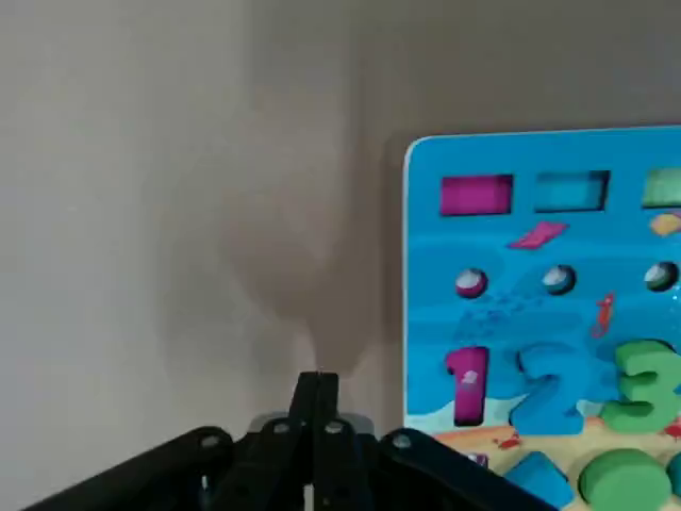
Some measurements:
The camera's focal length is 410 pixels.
Q: depth from camera for the spot at 516,333
I need it in mm. Return JSON.
A: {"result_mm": 162}
Q: Are the camera and the spot at 331,327 separated by more than 100 millimeters? Return JSON.
A: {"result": true}
Q: What's the 3D distance the spot at 388,161 to the spot at 516,333 in mm? Return JSON.
A: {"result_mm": 84}
Q: Is the separation between the spot at 388,228 and the camera under 96 millimeters? Return JSON.
A: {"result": false}
Q: Can you tell how much farther the camera is from the spot at 130,399 than from the spot at 225,193 in mm? Return JSON.
A: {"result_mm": 29}
Q: How far is the spot at 388,161 from where the picture was taken in mm? Return JSON.
A: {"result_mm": 146}
Q: What is the distance between the spot at 225,193 and the spot at 331,327, measured point to point in mm? Return JSON.
A: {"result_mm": 66}
Q: If I'm looking through this camera, how far away is the spot at 382,280 in mm? Return JSON.
A: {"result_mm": 160}
